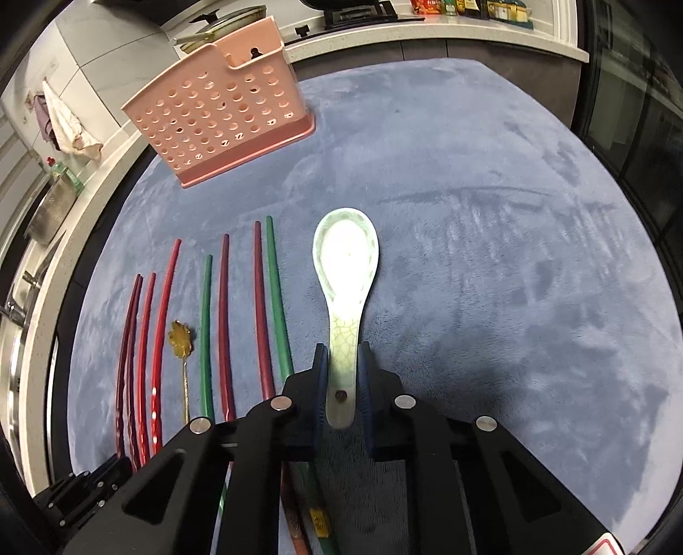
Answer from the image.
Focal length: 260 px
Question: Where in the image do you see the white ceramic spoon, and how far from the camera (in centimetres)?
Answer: (345, 265), 15.2 centimeters

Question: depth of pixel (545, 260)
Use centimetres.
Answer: 12.9

